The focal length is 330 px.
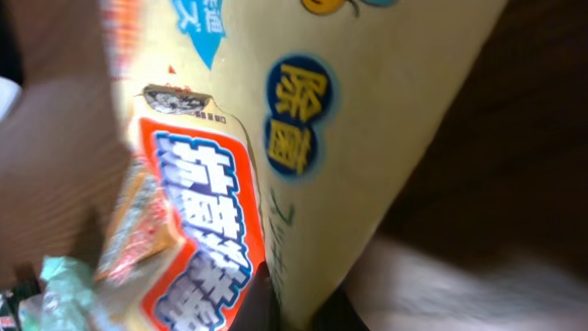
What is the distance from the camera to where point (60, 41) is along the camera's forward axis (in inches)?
7.89

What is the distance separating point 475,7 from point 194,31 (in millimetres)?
99

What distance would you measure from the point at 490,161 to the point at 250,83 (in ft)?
0.259

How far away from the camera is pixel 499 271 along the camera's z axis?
0.302ft

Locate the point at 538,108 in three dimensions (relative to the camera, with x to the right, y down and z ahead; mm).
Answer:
(60, -14, 82)

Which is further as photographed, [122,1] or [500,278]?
[122,1]

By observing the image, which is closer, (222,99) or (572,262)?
(572,262)

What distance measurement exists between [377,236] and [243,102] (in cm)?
6.7

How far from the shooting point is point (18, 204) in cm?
29.2

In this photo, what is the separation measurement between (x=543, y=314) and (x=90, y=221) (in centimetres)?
24.6

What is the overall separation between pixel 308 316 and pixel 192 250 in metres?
0.092

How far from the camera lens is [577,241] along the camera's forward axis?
8.2cm

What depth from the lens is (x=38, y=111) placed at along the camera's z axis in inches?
9.21

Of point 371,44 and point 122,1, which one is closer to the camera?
point 371,44

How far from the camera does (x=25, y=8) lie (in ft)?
0.715

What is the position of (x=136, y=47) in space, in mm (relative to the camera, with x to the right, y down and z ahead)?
(-78, -58, 159)

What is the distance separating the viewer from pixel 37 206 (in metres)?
0.267

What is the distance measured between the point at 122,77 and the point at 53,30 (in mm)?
80

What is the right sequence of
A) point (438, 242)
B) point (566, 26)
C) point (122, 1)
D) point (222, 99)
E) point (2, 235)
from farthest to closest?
point (2, 235)
point (122, 1)
point (222, 99)
point (438, 242)
point (566, 26)

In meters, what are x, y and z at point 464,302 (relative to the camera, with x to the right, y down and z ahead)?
(0.051, 0.041, 0.098)

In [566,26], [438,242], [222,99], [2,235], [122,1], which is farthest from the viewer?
[2,235]

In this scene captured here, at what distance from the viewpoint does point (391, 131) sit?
0.330ft

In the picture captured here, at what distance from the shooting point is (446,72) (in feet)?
0.305
